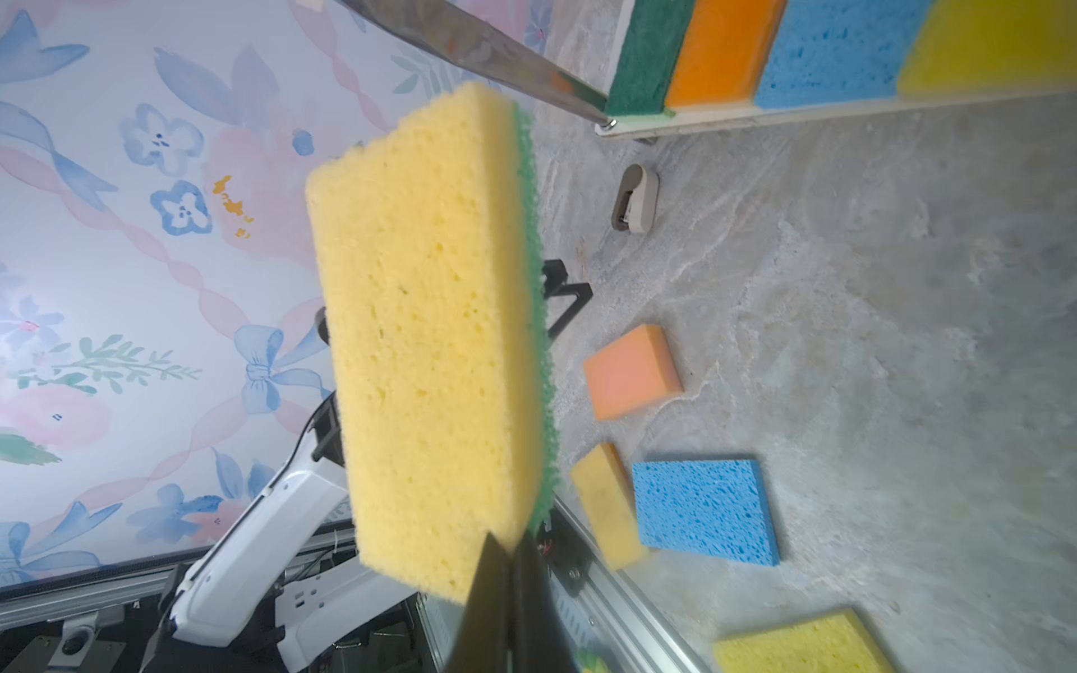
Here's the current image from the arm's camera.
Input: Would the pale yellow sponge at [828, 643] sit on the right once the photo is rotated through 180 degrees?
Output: no
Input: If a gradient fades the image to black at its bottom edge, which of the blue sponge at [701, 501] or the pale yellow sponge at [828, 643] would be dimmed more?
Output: the pale yellow sponge
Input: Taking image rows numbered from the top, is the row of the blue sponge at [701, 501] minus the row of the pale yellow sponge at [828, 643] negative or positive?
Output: negative
